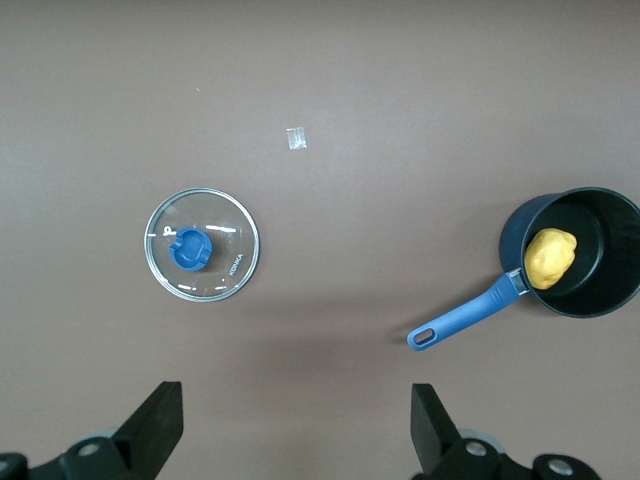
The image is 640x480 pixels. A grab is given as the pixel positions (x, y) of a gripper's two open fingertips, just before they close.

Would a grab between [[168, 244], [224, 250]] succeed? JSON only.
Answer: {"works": true}

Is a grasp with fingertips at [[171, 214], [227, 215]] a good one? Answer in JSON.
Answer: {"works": false, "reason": "slips"}

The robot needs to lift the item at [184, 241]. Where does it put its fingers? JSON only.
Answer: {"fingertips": [[188, 220], [206, 273]]}

